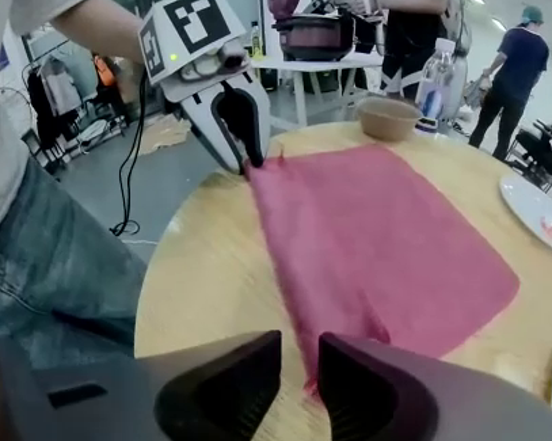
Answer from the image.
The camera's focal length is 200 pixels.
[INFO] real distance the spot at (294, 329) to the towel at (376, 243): 10 centimeters.
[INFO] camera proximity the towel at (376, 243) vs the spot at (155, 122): The towel at (376, 243).
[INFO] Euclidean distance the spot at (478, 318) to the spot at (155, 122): 367 centimeters.
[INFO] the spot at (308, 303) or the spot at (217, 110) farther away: The spot at (217, 110).
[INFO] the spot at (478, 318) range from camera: 10 centimeters.
